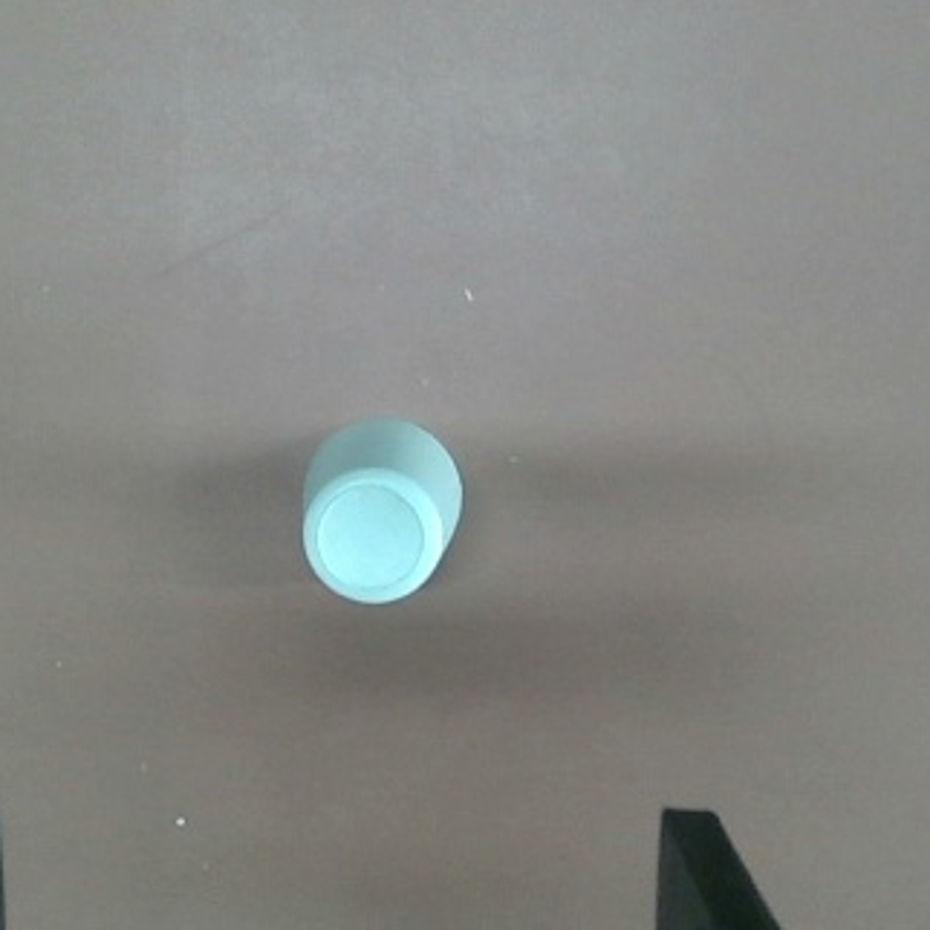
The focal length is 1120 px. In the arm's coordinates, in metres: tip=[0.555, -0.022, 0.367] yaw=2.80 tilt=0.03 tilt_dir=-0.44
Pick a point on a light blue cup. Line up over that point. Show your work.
Light blue cup: pixel (385, 492)
Where the gripper would land: (402, 494)
Gap right in the image ~ -0.007 m
Gap up in the image ~ 0.001 m
Image right, in the arm's axes = (cos(yaw), sin(yaw)) = (cos(2.80), sin(2.80)) = (-0.942, 0.335)
Image up, in the arm's axes = (-sin(yaw), cos(yaw)) = (-0.335, -0.942)
Move = gap right * image right + gap up * image up = -0.007 * (-0.942, 0.335) + 0.001 * (-0.335, -0.942) = (0.006, -0.003) m
Goal = tip + move = (0.555, -0.022) + (0.006, -0.003) = (0.561, -0.025) m
Distance to move = sqrt(0.006**2 + (-0.003)**2) = 0.007 m
Lined up before the move (within 0.02 m)? 0.007 < 0.02, so yes
